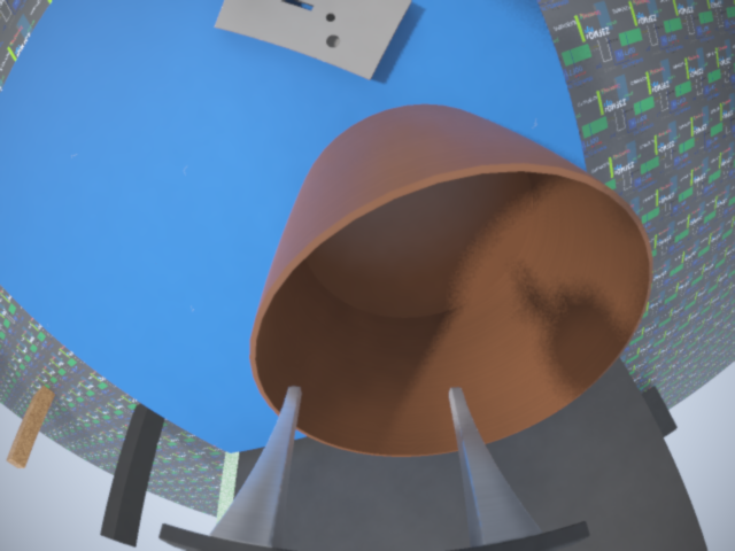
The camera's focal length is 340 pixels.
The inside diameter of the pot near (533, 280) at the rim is 23.1 cm.
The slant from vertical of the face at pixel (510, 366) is 3 degrees.
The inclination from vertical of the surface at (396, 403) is 3 degrees.
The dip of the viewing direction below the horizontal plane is 52 degrees.
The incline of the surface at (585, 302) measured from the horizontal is 87 degrees.
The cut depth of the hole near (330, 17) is 0.8 cm.
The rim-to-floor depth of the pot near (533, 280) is 15.2 cm.
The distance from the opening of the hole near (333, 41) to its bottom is 0.6 cm.
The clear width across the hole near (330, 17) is 0.6 cm.
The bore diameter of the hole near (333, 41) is 0.9 cm.
